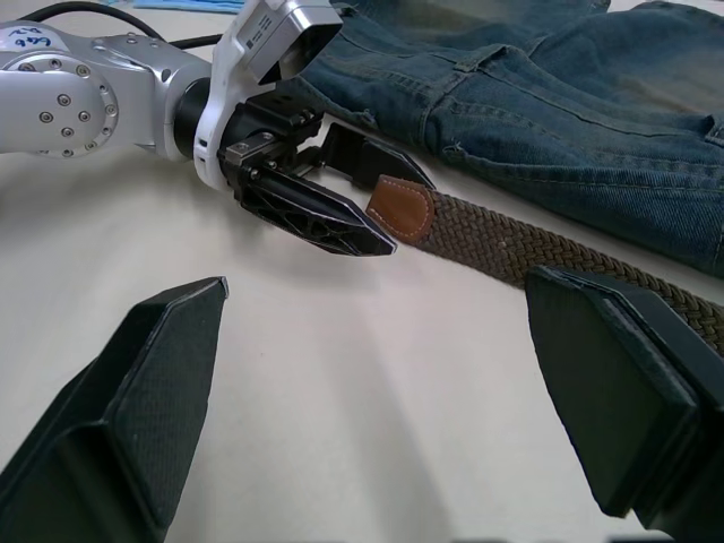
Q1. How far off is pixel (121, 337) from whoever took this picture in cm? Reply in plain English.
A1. Maybe 6.9 centimeters.

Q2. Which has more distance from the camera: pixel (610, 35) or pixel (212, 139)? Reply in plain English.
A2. Pixel (610, 35) is further away.

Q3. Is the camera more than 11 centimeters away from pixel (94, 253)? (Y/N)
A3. Y.

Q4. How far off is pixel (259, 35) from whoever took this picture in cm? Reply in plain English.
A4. I'd estimate 19.3 centimeters.

